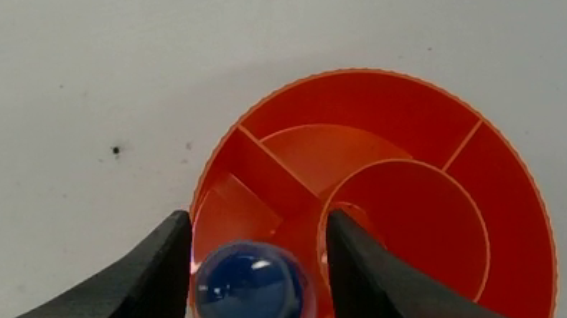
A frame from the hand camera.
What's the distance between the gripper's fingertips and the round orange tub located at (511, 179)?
about 0.133 meters
